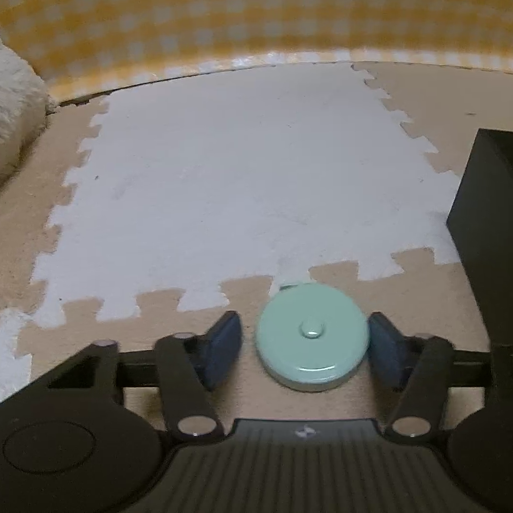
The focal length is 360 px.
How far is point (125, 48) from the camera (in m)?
0.330
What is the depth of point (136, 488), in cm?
4.1
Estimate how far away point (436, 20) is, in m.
0.371
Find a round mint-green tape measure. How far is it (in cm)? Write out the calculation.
Location: (311, 329)
Edge pixels: (260, 318), (362, 357)
Size in pixels = √((362 − 260)² + (357 − 318)²) = 109 px
Real size ≈ 4.8 cm
Depth = focal length × real size / size in pixels = 360 × 4.8 / 109 = 15.9 cm
